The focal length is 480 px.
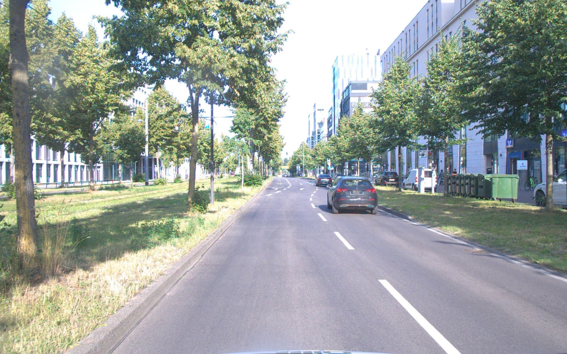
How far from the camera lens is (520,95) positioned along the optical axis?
51.8ft

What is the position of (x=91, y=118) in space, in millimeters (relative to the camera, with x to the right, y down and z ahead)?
(-13949, -3770, 33845)

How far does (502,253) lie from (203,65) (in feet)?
30.3

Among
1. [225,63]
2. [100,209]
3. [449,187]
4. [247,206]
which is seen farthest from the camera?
[449,187]

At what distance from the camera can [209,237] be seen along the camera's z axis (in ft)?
33.4

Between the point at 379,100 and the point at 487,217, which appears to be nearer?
the point at 487,217

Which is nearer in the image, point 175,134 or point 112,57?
point 112,57

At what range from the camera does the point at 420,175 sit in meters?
32.2

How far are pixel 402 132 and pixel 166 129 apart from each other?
29.8 m

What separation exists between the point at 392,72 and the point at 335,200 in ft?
62.3

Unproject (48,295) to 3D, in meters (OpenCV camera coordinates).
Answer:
(-2.54, 1.23, 5.07)

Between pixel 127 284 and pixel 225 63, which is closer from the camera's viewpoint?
pixel 127 284

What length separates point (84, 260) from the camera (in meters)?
7.33

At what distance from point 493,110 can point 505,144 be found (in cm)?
3106

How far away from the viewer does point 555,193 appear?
61.3ft

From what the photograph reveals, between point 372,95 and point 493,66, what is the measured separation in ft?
66.3

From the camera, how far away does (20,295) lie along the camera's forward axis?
5.00m

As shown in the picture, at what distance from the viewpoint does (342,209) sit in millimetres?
18365

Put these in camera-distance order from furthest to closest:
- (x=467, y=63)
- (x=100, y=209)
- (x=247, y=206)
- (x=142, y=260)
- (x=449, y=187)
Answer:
1. (x=449, y=187)
2. (x=247, y=206)
3. (x=100, y=209)
4. (x=467, y=63)
5. (x=142, y=260)

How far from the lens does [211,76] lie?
15.8 metres

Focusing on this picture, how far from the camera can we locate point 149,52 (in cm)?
1371

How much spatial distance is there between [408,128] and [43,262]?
30.6 metres

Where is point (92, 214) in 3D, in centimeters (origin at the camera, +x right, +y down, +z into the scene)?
(-675, 132, 1647)
